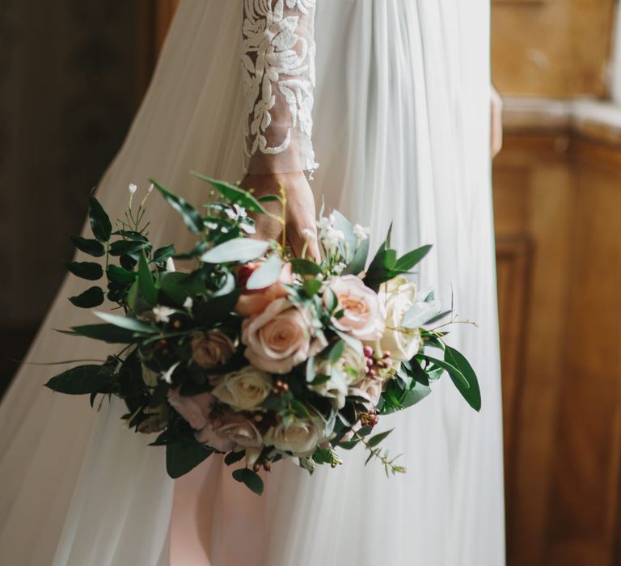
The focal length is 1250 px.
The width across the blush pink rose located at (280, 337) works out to 7.0cm.
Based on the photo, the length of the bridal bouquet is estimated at 36.2cm.
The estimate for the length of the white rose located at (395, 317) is 7.6cm.
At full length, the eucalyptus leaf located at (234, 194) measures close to 7.5cm.
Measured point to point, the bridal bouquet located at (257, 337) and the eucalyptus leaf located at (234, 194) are 13.5cm apart.
